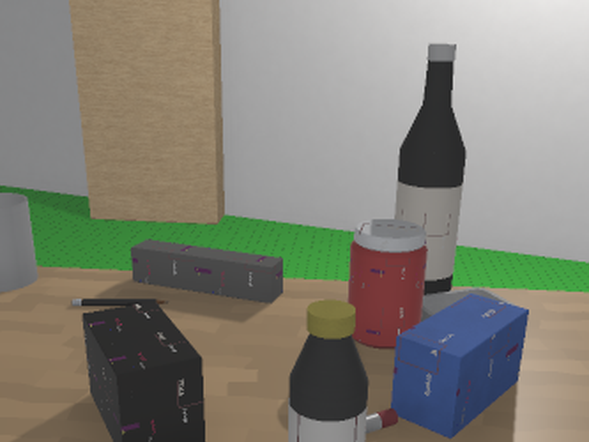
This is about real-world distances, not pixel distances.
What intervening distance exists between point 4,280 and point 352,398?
1.947ft

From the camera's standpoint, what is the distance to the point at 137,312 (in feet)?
1.982

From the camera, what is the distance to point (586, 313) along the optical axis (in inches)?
32.22

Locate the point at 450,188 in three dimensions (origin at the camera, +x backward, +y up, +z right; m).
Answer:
(-0.781, 0.036, 0.176)

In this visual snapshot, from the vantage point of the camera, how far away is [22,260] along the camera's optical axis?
867 mm

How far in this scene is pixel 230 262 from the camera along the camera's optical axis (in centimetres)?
83.8

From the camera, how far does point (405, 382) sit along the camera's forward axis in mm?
577

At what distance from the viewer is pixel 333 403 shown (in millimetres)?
408

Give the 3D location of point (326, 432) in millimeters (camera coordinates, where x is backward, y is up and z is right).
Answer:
(-414, -130, 20)

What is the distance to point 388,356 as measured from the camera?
0.703m

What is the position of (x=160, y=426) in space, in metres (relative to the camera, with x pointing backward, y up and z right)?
(-0.522, -0.159, -0.104)

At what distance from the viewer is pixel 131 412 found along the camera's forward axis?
1.666ft

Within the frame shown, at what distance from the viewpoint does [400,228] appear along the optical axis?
2.348 ft
